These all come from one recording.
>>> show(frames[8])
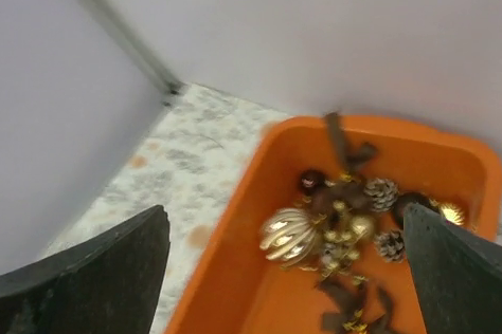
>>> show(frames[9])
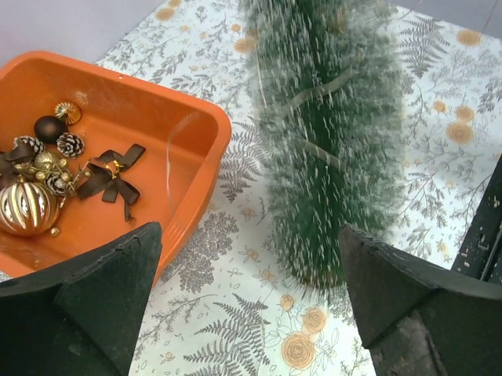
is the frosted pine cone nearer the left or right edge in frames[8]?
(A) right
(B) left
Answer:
A
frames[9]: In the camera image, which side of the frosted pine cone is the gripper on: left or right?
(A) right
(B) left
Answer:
A
